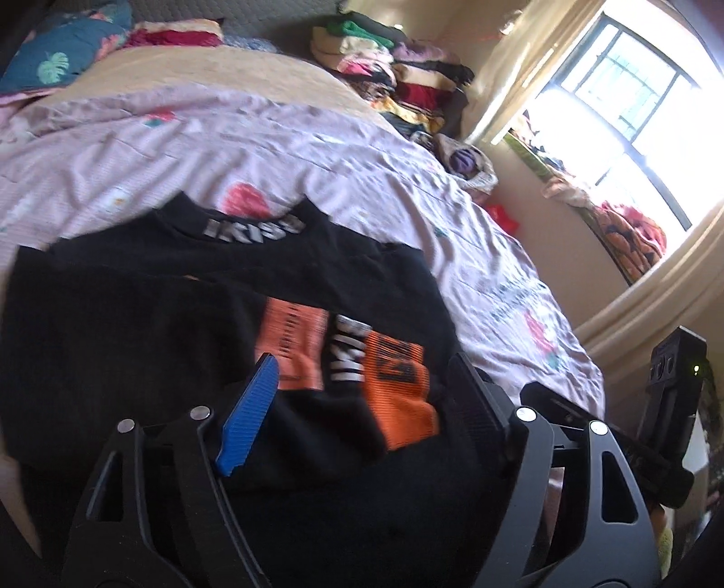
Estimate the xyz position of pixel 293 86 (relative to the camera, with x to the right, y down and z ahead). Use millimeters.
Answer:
(-213, -636, 690)

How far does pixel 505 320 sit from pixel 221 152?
1.441 feet

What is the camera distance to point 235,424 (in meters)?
0.073

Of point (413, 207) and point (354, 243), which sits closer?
point (354, 243)

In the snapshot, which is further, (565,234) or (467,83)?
(467,83)

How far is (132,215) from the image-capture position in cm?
18.3

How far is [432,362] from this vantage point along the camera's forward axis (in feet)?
0.769

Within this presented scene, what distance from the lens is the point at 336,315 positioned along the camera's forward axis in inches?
8.03

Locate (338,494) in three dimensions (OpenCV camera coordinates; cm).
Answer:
(-1.4, 12.3, 13.4)

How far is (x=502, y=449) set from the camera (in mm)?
62

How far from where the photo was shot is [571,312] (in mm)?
1300

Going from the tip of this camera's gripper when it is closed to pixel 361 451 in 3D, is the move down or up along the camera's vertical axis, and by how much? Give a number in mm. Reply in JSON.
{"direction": "down", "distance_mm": 69}

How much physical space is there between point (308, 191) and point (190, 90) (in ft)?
0.946

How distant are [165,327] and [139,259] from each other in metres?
0.067

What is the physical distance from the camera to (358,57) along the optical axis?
3.567 feet

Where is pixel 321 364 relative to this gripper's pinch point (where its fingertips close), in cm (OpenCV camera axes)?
(-2.6, 1.5, 4.7)

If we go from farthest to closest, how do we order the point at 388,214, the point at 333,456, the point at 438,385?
the point at 388,214 → the point at 438,385 → the point at 333,456

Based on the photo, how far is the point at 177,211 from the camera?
7.47 inches

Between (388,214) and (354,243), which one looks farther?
(388,214)

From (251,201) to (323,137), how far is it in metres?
0.265

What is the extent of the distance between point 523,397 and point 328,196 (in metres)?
0.304

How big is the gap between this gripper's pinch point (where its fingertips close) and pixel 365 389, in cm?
6.1

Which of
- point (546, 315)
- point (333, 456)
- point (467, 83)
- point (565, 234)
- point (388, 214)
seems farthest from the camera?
point (467, 83)

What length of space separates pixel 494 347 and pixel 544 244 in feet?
4.909

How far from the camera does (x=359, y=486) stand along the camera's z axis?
0.142 meters

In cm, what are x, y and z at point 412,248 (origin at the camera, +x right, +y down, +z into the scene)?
(5.7, -4.5, 31.0)

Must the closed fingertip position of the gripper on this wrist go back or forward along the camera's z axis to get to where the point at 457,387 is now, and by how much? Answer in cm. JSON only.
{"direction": "back", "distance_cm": 3.0}
